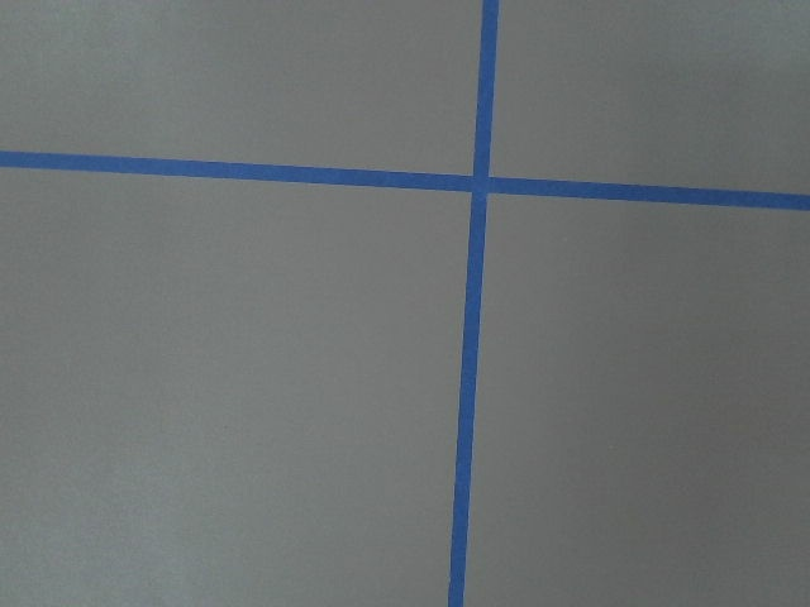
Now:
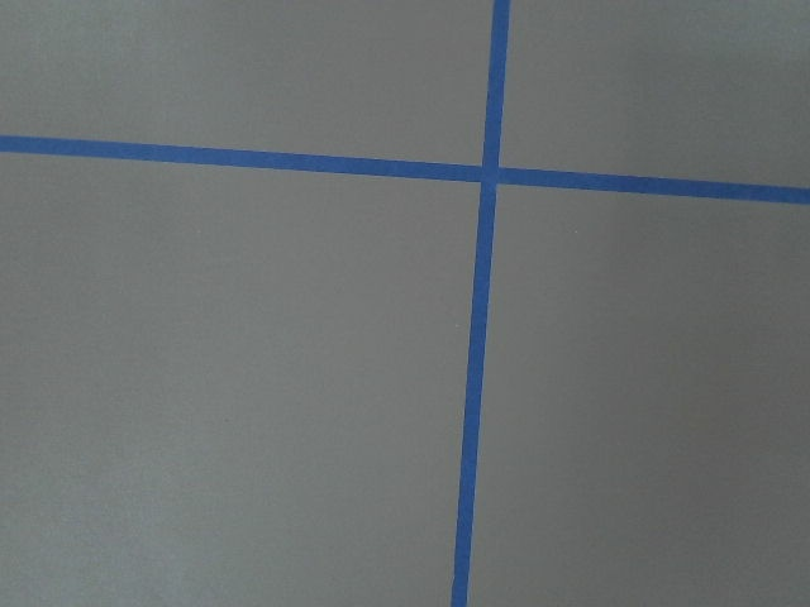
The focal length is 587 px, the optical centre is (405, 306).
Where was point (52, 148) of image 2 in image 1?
[55, 163]
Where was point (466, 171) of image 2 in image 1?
[457, 181]
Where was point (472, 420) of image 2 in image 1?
[466, 425]
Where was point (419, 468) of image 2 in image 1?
[415, 472]
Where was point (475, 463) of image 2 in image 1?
[469, 467]
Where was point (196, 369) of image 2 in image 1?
[196, 377]
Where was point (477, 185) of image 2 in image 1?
[468, 195]
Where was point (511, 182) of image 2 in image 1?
[502, 192]
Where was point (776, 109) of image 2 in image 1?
[761, 117]
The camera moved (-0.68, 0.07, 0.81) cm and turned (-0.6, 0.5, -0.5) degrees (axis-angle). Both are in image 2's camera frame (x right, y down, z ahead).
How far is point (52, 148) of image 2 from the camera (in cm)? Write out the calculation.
Same point in image 1: (55, 163)
Lens distortion: small
Without the rotation = (55, 163) rotated by (0.6, -0.5, 0.5) degrees = (48, 153)
Disparity in y = 153 − 148 = 5 px, too small to triangulate
Depth by eye ≈ 35.4 cm
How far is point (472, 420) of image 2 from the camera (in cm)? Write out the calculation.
Same point in image 1: (466, 425)
Lens distortion: small
Without the rotation = (466, 425) rotated by (0.6, -0.5, 0.5) degrees = (460, 419)
Disparity in x = 460 − 472 = -12 px
Pixels from centre = 460 − 405 = 55 px
Depth = (focal length × move right − pixels from centre × move ahead) / disparity = (587 × (-0.68) − 55 × 0.81) / (-12) = (-399.16 − 44.55) / (-12) = -443.71 / (-12) = 37.0 cm
